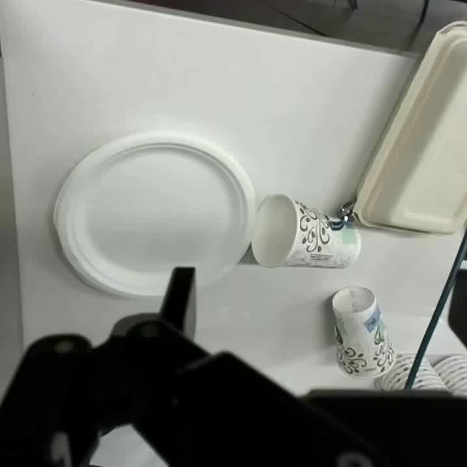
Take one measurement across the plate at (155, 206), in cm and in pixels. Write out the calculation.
Actual span ~ 22.2 cm
Edges: (58, 235), (253, 190)
Span in the image = sqrt((253 - 58)**2 + (235 - 190)**2) = 200 px
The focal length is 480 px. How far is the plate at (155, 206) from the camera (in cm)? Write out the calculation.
Distance = focal length * actual span / span in the image = 480 * 22.2 / 200 = 53.3 cm
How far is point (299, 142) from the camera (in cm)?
53.9
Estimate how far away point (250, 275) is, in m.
0.633
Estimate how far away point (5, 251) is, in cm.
47.4
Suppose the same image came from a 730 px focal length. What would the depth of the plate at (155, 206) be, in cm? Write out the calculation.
Distance = focal length * actual span / span in the image = 730 * 22.2 / 200 = 81.0 cm
